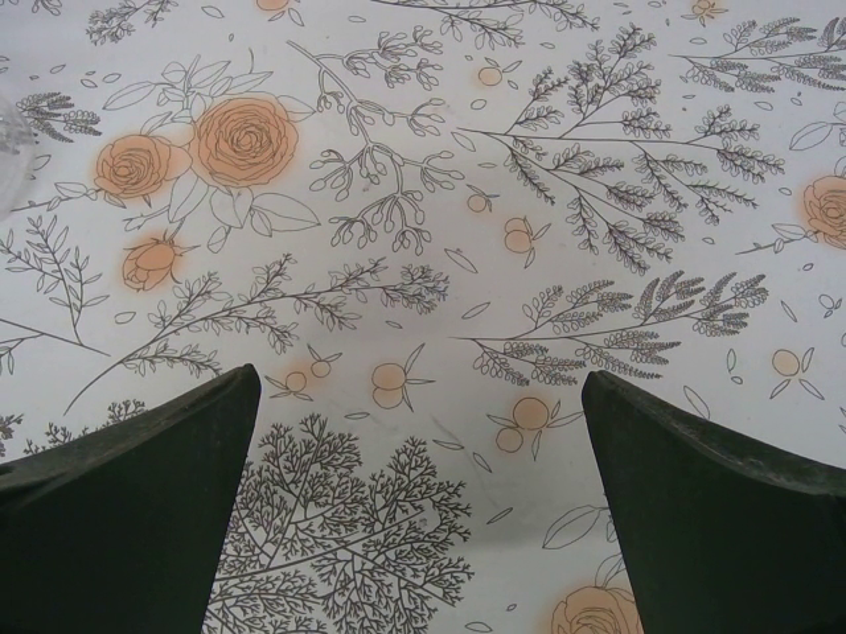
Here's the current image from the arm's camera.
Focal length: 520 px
Question: Is the bottle located at column 13, row 168 leftwards compared to the claw?
Answer: yes

Question: Along the approach axis only, how far from the fingertips to the bottle located at column 13, row 168? In inches, please. Just the number.
Answer: 3.1

